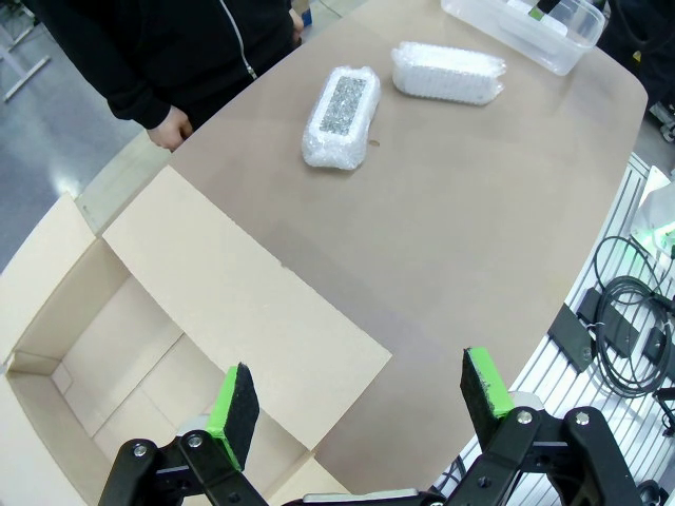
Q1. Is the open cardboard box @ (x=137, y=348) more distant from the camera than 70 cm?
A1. no

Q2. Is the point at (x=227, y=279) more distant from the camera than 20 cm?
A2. yes

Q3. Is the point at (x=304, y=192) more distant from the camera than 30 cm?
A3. yes

